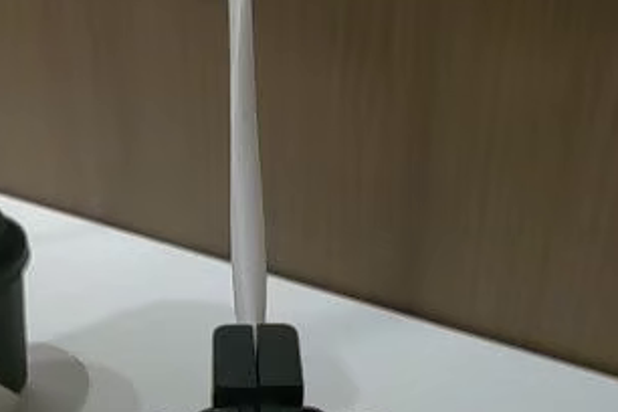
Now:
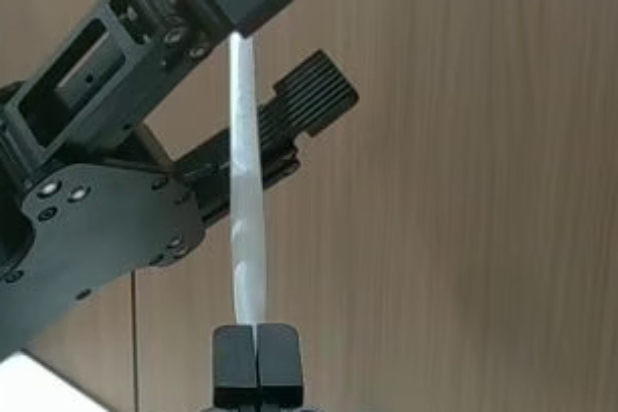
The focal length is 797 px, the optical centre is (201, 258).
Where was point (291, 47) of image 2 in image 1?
out of view
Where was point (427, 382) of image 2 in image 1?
[158, 55]
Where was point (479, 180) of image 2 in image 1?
out of view
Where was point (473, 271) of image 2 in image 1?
out of view
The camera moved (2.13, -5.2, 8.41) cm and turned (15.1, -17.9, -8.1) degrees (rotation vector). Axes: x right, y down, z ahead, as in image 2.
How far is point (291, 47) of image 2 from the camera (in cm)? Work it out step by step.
Match in image 1: out of view, so can't triangulate
Depth ≈ 47.1 cm
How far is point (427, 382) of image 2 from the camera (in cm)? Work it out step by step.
Match in image 1: (158, 55)
Lens distortion: small
With the camera's turn undone = (158, 55) rotated by (-15.1, 17.9, 8.1) degrees = (424, 281)
Disparity in y = 281 - 382 = -101 px
Pixels from centre = 281 - 258 = 23 px
Depth = (focal length * move down - pixels from centre * move ahead) / disparity = (797 * (-5.2) - 23 * 8.41) / (-101) = (-4144.4 - 193.43) / (-101) = -4337.83 / (-101) = 42.9 cm
